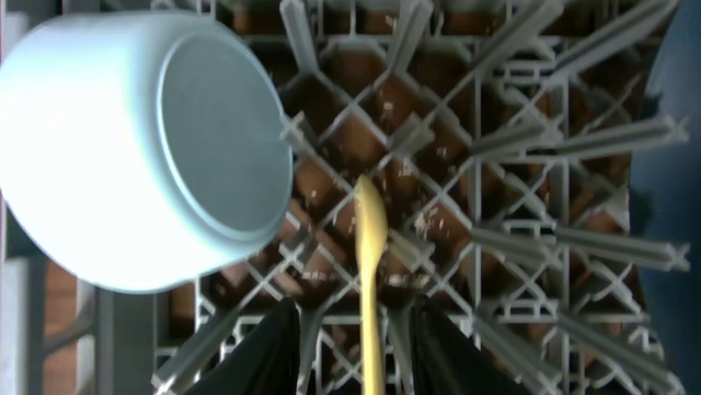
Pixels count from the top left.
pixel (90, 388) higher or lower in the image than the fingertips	lower
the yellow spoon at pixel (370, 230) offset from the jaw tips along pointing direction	0.094 m
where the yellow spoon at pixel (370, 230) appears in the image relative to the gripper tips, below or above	above
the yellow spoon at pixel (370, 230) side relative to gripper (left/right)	right
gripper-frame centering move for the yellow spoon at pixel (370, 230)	right: 0.012 m, down: 0.025 m
